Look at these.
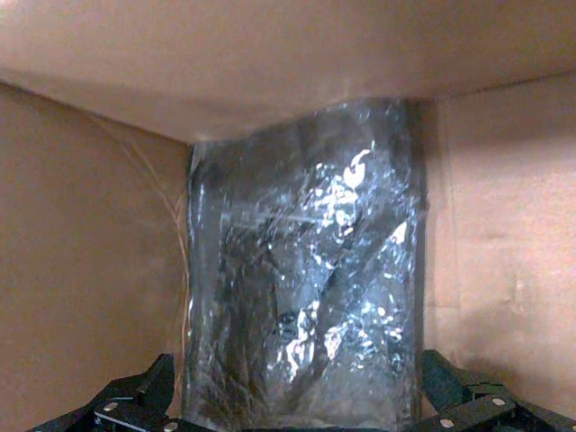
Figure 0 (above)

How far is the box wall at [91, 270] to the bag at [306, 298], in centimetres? 12.9 cm
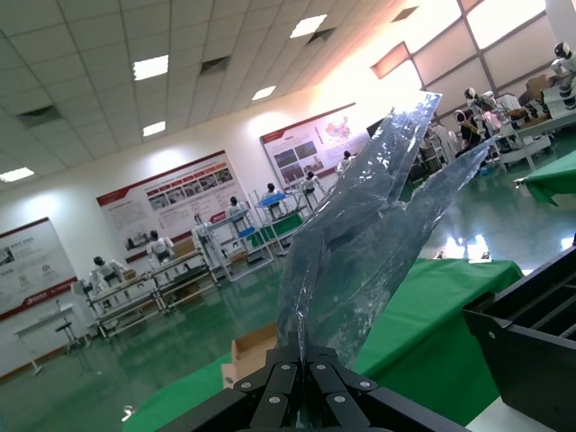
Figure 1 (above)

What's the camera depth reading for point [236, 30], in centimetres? 490.1 cm
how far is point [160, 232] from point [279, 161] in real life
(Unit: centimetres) 304.2 cm
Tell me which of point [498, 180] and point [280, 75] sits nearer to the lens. Point [498, 180]
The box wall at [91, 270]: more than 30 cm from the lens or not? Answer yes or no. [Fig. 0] No
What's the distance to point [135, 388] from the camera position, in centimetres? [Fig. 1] 369.4 cm
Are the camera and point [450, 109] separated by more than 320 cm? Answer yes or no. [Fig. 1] Yes
